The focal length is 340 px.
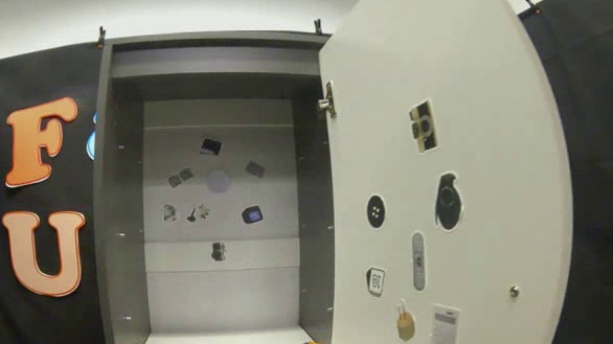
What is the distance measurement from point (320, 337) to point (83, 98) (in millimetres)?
956

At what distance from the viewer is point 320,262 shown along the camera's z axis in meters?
0.61

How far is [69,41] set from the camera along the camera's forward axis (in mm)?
944

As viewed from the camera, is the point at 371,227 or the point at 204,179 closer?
the point at 371,227

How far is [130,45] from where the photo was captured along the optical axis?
44.8cm

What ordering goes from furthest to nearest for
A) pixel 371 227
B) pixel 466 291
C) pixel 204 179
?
1. pixel 204 179
2. pixel 371 227
3. pixel 466 291

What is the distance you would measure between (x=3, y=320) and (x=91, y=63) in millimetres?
988

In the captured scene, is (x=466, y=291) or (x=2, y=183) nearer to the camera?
(x=466, y=291)

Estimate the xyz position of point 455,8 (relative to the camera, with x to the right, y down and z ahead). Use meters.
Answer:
(0.135, -0.158, 0.238)

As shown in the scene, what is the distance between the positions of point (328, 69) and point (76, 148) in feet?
2.43

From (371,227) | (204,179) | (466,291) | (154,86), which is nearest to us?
(466,291)

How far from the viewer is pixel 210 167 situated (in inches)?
29.54

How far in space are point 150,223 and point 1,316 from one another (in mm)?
682

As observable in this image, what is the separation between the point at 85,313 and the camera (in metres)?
0.73

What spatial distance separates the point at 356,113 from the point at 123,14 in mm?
1113

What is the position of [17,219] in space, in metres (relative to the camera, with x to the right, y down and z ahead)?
(-0.826, 0.137, 0.724)

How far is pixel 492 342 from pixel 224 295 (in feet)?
2.02

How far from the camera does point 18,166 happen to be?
0.74 m

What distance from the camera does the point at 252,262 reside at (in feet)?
2.37

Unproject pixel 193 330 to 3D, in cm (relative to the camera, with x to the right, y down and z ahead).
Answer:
(-23.7, 40.3, 64.9)

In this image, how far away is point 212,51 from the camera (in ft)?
1.64

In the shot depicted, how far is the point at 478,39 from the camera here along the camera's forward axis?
0.727ft
